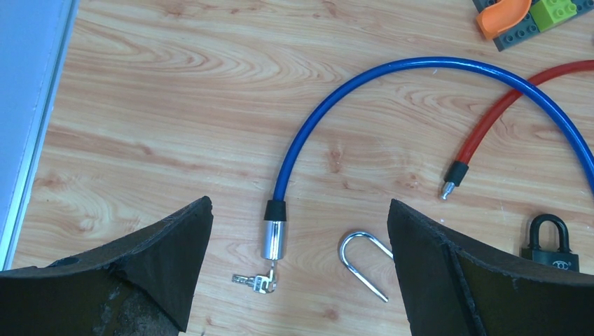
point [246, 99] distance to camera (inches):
13.6
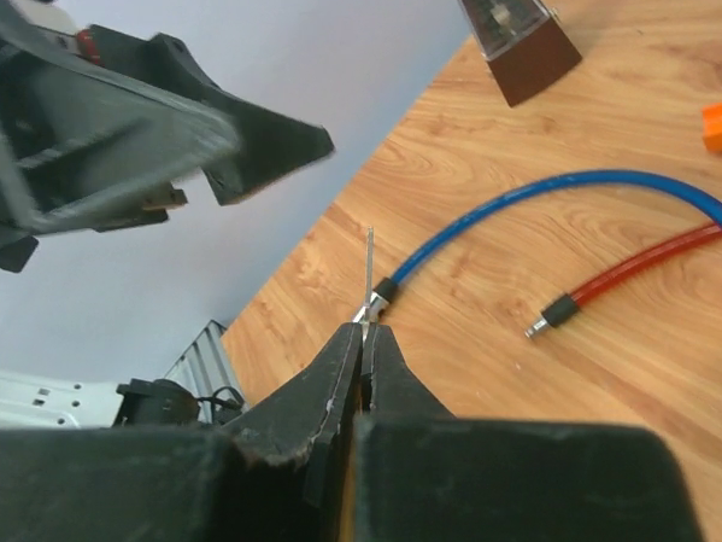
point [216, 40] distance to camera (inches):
27.4
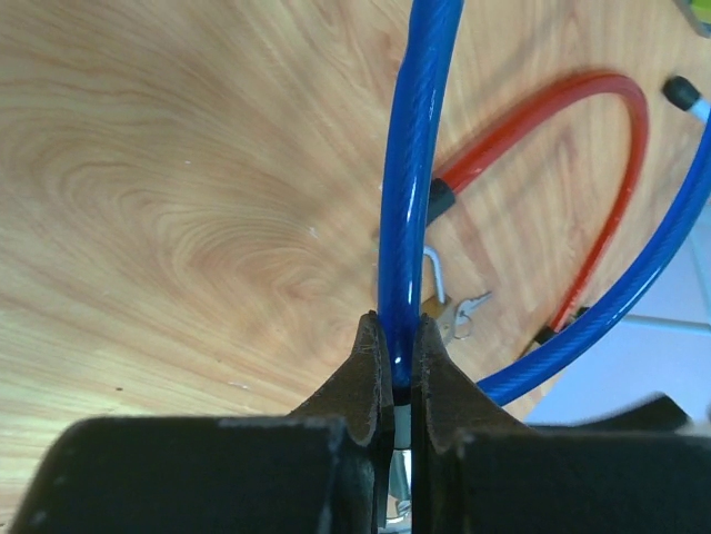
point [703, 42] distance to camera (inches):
14.5
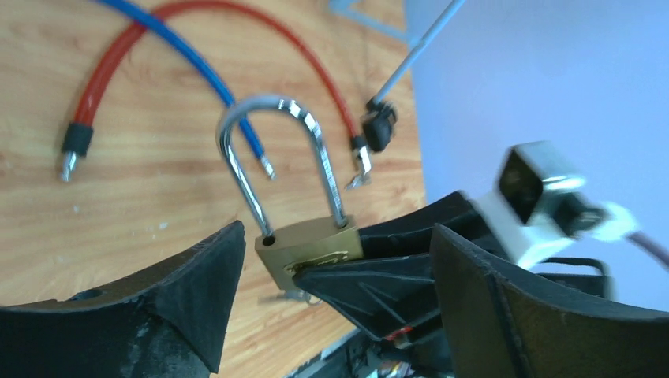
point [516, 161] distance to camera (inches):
8.6
